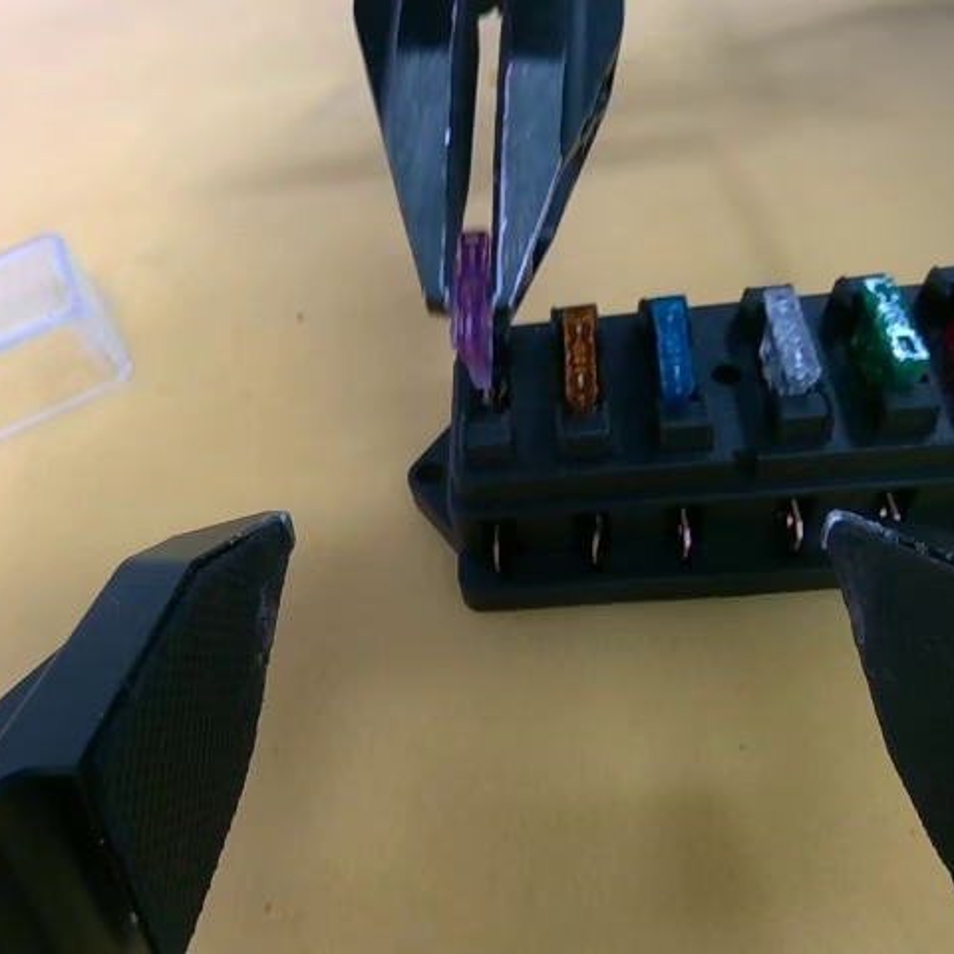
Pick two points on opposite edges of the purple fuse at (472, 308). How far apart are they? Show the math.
Physical span ≈ 2.1 cm
Edges: (472, 231), (472, 382)
Span in pixels = 382 − 231 = 151 px
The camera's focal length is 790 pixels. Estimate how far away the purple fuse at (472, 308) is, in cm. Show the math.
Depth = focal length × physical span ÷ span in pixels = 790 × 2.1 ÷ 151 = 11.0 cm
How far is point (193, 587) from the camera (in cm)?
7.3
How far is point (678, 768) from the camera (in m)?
0.116
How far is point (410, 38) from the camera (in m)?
0.101
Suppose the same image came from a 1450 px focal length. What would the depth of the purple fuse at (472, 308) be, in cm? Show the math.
Depth = focal length × physical span ÷ span in pixels = 1450 × 2.1 ÷ 151 = 20.2 cm
